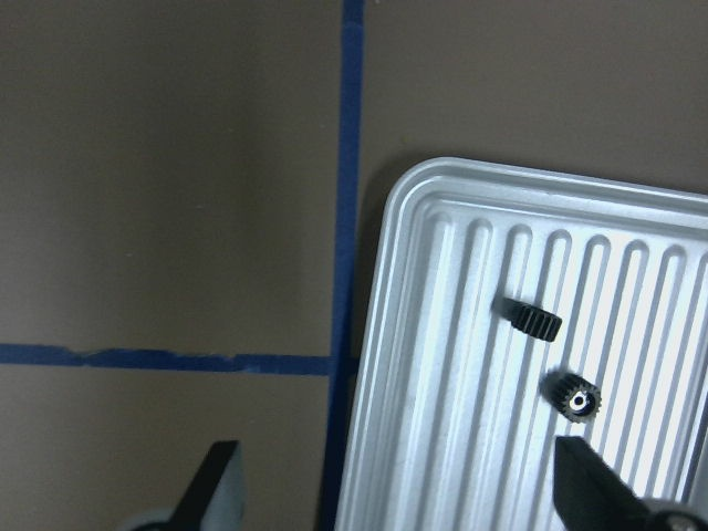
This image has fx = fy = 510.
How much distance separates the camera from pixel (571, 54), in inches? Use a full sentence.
Along the camera's viewing axis, pixel (571, 54) is 9.1 inches out.
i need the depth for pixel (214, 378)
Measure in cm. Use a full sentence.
The camera sees pixel (214, 378) at a depth of 23.8 centimeters.
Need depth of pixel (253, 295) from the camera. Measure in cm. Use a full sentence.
The depth of pixel (253, 295) is 23.3 centimeters.
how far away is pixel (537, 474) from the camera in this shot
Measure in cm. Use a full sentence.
From the viewpoint of this photo, pixel (537, 474) is 25.6 centimeters away.
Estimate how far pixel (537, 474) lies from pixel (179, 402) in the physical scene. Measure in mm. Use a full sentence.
The vector from pixel (179, 402) to pixel (537, 474) has a length of 178 millimeters.
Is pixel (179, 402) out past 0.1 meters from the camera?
Yes
